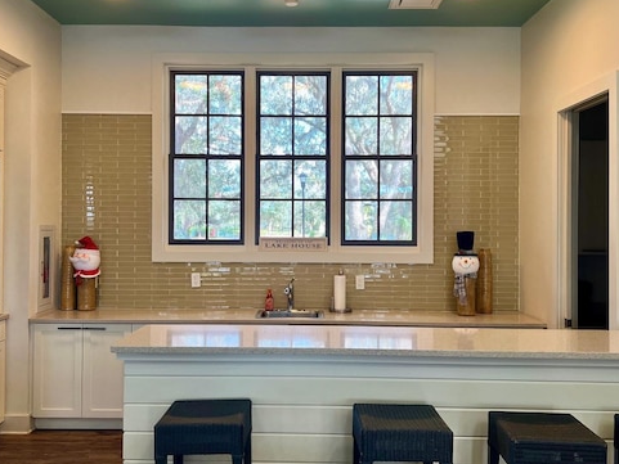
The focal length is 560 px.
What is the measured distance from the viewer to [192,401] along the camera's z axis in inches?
94.8

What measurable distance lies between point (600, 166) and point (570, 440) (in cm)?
214

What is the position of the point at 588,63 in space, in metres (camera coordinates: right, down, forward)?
(1.67, -1.01, 3.37)

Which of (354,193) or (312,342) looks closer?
(312,342)

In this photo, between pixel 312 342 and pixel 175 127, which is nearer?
pixel 312 342

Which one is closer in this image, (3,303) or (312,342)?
(312,342)

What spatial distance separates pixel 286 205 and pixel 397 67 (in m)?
1.43

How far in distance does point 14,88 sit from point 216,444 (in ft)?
10.2

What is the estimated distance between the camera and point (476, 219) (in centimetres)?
456

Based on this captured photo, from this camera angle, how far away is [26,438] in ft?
12.9

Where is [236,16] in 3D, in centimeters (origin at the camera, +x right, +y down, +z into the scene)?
(-56, -164, 419)

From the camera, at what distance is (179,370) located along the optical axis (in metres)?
2.46

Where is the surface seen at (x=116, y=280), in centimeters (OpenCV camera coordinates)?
(-156, 39, 450)

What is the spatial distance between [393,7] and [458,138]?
1191 millimetres

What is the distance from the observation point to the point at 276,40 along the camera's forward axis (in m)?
4.48

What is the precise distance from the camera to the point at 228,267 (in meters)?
4.53

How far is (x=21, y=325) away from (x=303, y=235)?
7.20 ft

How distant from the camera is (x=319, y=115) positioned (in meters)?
4.62

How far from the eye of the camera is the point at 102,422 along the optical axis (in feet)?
13.5

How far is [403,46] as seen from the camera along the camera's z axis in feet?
14.8

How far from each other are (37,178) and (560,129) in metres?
3.70
